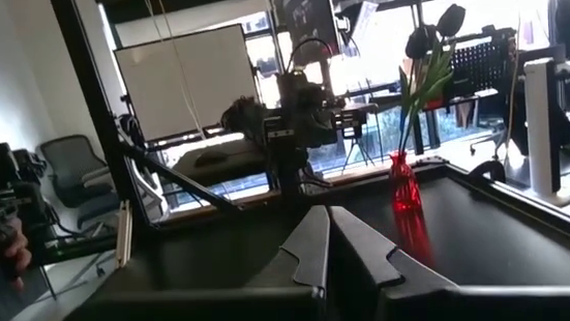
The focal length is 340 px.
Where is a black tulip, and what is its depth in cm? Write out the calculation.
Position in the image: (452, 19)
Edge pixels: (441, 35), (460, 7)
Size in pixels = √((460 - 441)² + (35 - 7)²) = 34 px
Actual size ≈ 5.3 cm
Distance from the camera = focal length × actual size / size in pixels = 340 × 5.3 / 34 = 53.0 cm
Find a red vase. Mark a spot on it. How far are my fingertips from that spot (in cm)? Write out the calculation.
Where the fingertips would meet: at (334, 220), depth ≈ 10.9 cm
Red vase: at (406, 198), depth ≈ 64.0 cm
Forward = object depth - fingertip depth = 64.0 - 10.9 = 53.1 cm
Right of the fingertips ≈ 18.8 cm
Down from the fingertips ≈ 4.9 cm
Distance = √(forward² + right² + down²) = √(53.1² + 18.8² + 4.9²) = 56.5 cm
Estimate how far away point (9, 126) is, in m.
2.979
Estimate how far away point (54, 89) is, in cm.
339.9
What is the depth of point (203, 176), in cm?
112.2
